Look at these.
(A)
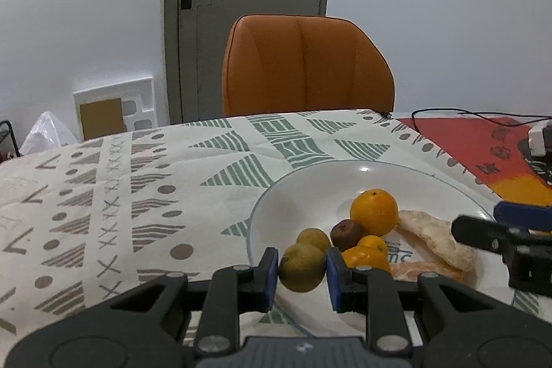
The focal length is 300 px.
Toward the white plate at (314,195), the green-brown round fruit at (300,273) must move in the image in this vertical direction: up.
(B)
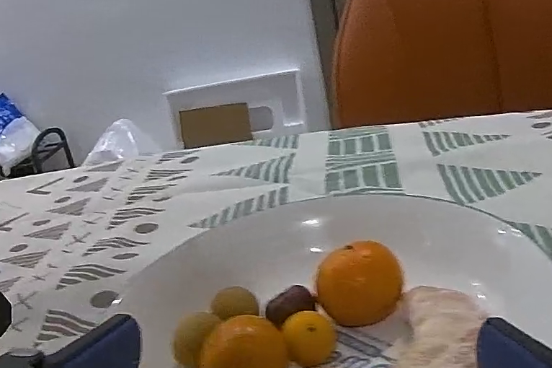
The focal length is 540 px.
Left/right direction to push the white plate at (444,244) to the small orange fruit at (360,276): left.
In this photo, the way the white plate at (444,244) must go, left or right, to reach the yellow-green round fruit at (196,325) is left.
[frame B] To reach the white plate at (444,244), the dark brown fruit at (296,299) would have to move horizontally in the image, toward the right.
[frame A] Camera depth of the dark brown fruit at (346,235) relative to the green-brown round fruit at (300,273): farther.
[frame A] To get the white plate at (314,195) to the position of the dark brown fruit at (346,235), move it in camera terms 2 cm right, 3 cm down and 4 cm back.
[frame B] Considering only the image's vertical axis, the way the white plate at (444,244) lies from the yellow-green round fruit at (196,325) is up.
